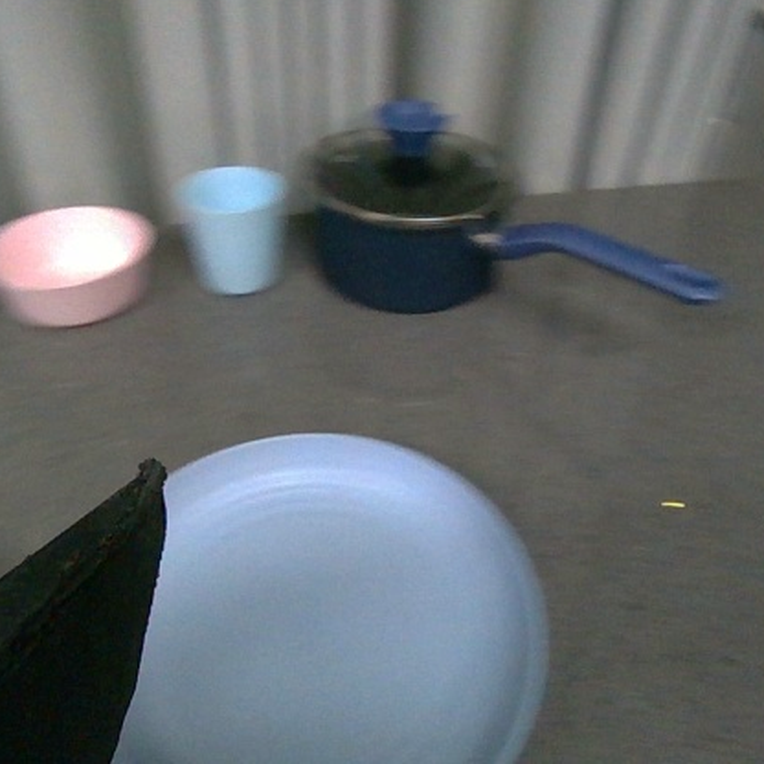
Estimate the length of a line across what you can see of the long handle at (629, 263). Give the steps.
Actual span ≈ 16.0 cm
Edges: (494, 231), (721, 285)
Span in the image = √((721 - 494)² + (285 - 231)²) = 233 px
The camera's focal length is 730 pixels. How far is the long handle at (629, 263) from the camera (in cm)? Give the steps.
Depth = focal length · actual span / span in the image = 730 · 16.0 / 233 = 50.1 cm
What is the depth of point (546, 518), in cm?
43.3
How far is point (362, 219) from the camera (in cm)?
52.0
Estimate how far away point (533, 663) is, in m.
0.32
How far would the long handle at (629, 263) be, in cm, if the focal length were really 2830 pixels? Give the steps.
Depth = focal length · actual span / span in the image = 2830 · 16.0 / 233 = 194.3 cm
